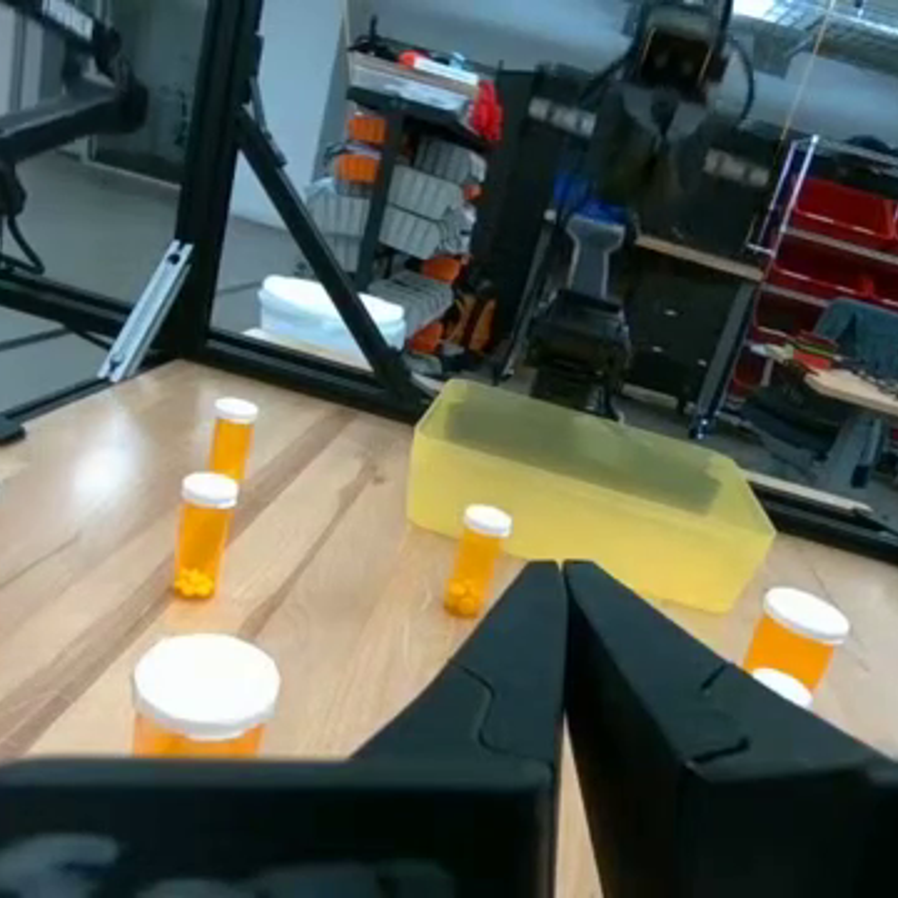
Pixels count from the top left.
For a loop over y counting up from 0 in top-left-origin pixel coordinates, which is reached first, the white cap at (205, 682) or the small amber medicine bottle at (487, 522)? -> the small amber medicine bottle
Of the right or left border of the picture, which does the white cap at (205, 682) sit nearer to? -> left
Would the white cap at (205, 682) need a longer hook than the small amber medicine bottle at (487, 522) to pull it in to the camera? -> no
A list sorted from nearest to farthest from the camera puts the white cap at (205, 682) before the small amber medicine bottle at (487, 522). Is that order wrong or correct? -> correct
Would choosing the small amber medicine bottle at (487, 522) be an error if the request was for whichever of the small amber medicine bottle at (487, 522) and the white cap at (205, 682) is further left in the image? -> yes
